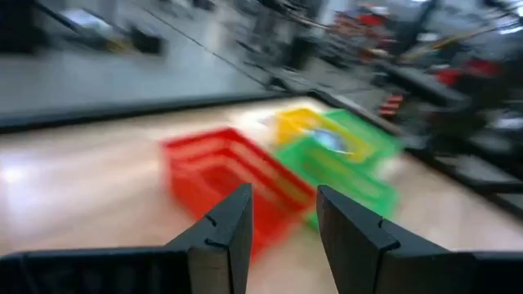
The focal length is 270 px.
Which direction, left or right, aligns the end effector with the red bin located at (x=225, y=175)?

Left, I think.

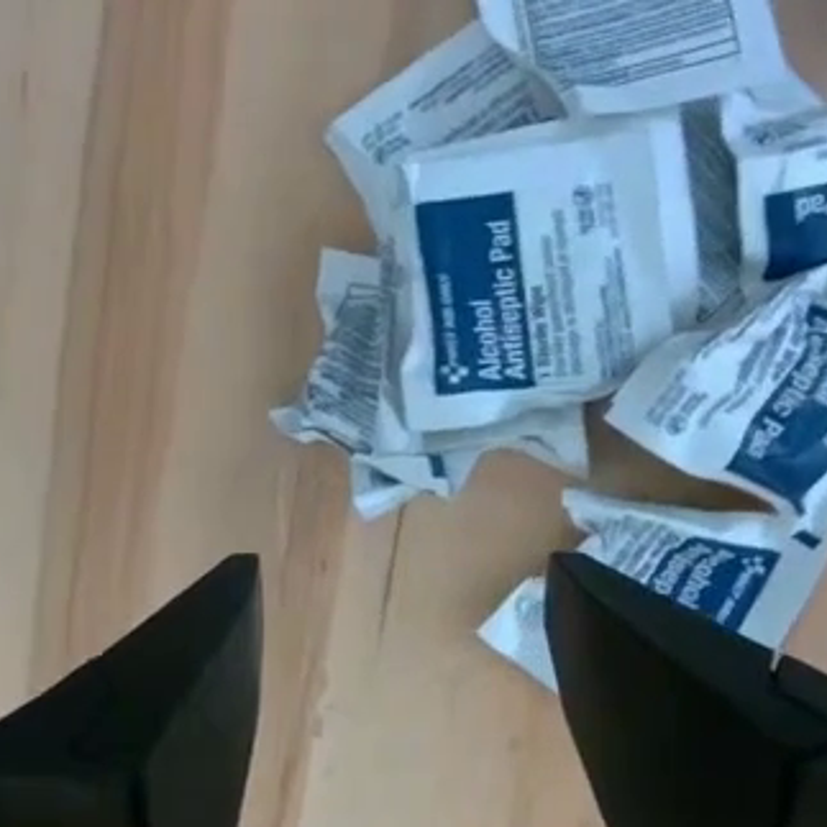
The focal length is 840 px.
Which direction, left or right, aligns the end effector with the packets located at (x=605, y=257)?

Right, I think.

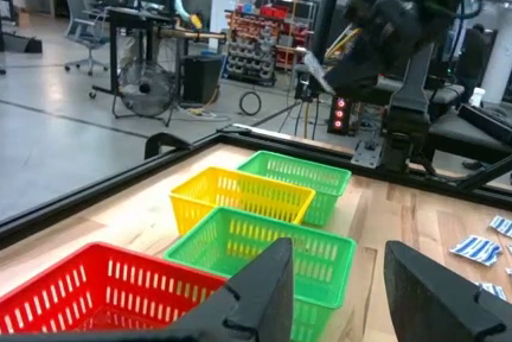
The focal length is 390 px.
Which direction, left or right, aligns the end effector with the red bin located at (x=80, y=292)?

Left, I think.

